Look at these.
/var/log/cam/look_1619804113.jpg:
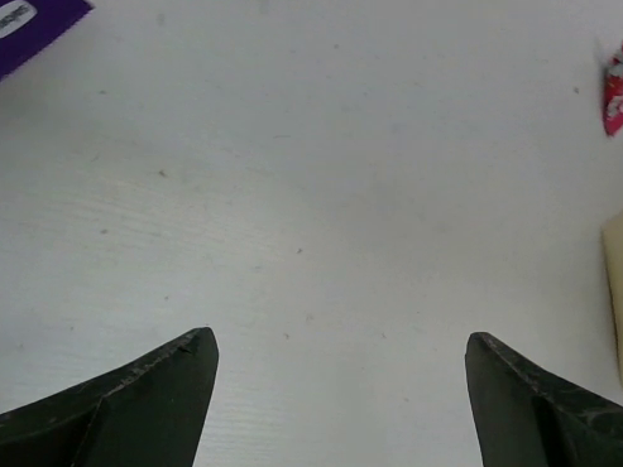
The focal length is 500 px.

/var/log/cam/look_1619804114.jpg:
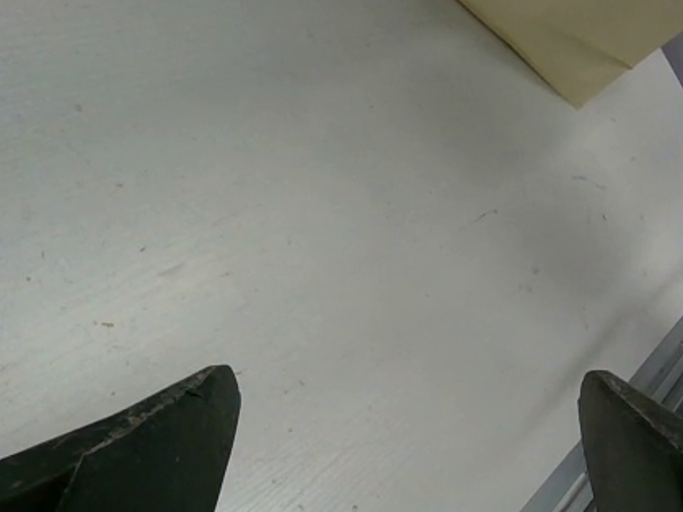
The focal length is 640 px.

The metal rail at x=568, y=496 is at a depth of 39.6 centimetres.
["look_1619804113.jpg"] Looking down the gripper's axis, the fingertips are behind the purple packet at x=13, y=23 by 14.0 centimetres.
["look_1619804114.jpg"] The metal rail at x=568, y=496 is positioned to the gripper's right.
